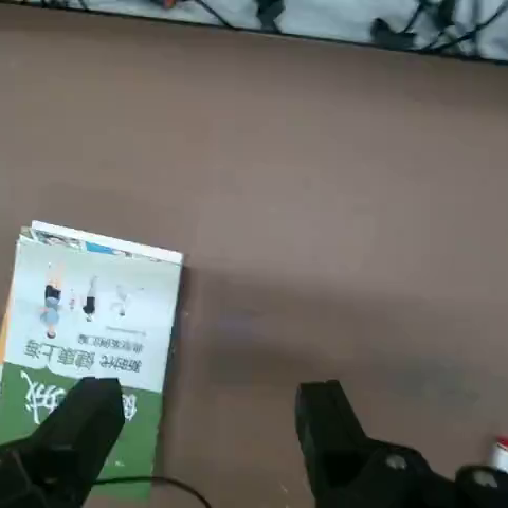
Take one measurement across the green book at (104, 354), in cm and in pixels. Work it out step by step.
Real size ≈ 17.4 cm
Edges: (6, 341), (166, 363)
Size in pixels = sqrt((166 - 6)^2 + (363 - 341)^2) = 162 px
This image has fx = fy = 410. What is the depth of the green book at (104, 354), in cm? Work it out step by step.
Distance from the camera = focal length * real size / size in pixels = 410 * 17.4 / 162 = 44.0 cm
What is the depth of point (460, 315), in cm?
40.2
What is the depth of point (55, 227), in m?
0.430
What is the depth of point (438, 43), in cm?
39.1
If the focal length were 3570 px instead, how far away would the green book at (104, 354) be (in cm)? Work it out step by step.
Distance from the camera = focal length * real size / size in pixels = 3570 * 17.4 / 162 = 383.4 cm
